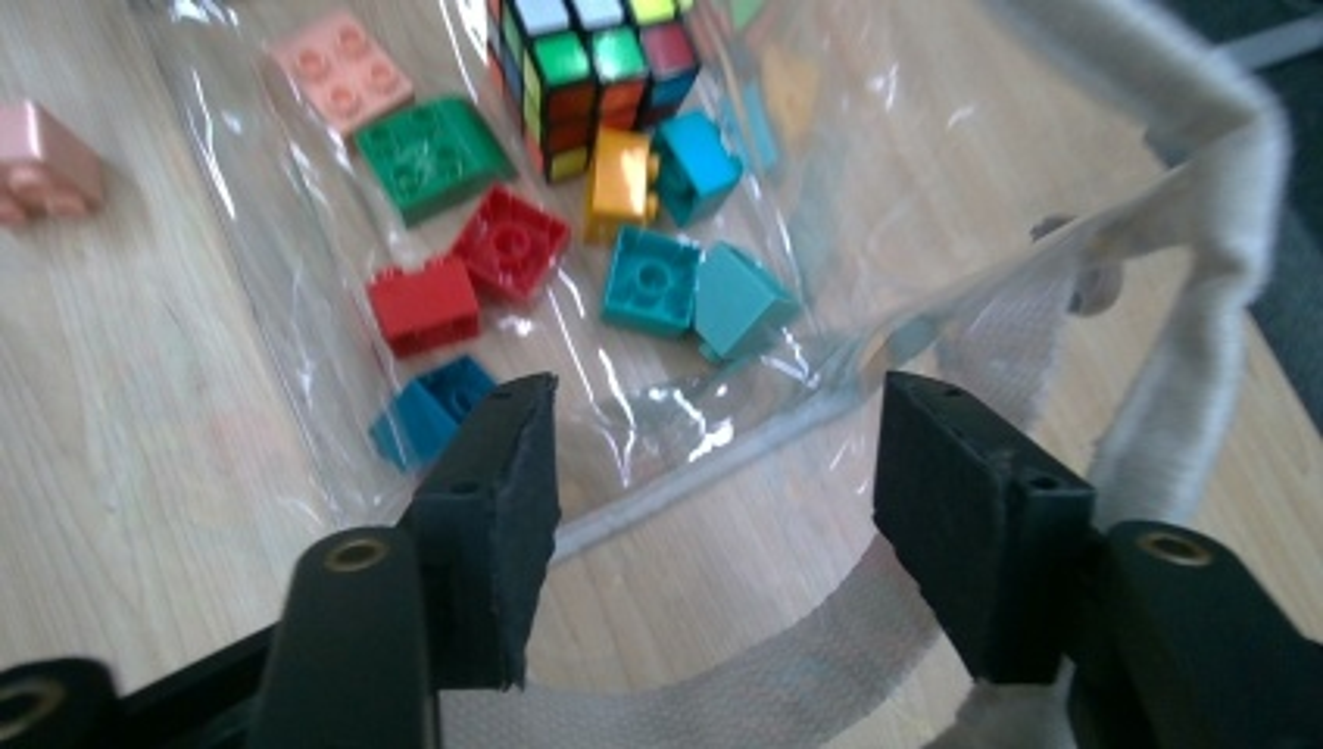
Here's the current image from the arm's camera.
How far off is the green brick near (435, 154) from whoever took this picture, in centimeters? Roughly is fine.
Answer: About 23 cm
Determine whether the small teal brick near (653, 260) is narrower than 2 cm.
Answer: Nope
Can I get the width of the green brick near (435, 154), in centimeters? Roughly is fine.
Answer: About 4 cm
